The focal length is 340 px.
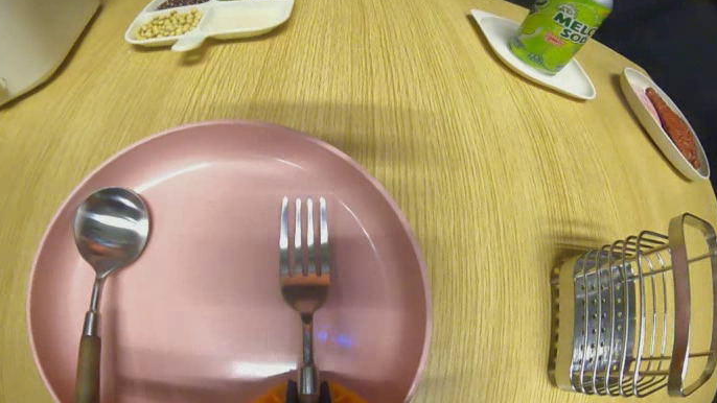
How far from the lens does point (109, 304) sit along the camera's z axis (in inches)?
5.50

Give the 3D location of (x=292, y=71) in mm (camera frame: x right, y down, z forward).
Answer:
(-46, -116, 242)

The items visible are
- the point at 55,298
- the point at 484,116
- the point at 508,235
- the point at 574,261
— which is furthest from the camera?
the point at 484,116

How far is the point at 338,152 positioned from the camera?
0.571ft

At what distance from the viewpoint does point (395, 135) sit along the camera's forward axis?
225mm

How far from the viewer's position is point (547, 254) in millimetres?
202

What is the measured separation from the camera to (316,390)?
0.394 ft

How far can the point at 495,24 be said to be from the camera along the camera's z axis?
0.324 metres

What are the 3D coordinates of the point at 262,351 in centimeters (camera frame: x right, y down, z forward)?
(-4.5, 8.3, 14.7)

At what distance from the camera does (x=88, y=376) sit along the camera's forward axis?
0.097m

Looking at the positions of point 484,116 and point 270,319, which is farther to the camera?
point 484,116

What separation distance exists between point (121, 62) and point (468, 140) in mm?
304

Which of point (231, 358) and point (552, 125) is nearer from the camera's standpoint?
point (231, 358)

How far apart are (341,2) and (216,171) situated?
0.268 meters

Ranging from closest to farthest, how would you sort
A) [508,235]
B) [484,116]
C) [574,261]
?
[574,261] → [508,235] → [484,116]

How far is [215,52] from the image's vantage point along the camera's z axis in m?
0.246

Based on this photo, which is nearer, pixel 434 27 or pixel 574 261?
pixel 574 261

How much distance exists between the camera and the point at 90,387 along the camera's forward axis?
94mm

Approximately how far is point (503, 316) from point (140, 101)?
0.988 feet

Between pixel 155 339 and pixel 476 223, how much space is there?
0.651 ft

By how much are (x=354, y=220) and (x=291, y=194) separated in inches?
1.49

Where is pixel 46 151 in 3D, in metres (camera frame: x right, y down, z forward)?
(-0.237, -0.058, 0.182)

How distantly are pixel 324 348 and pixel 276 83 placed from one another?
0.205 m
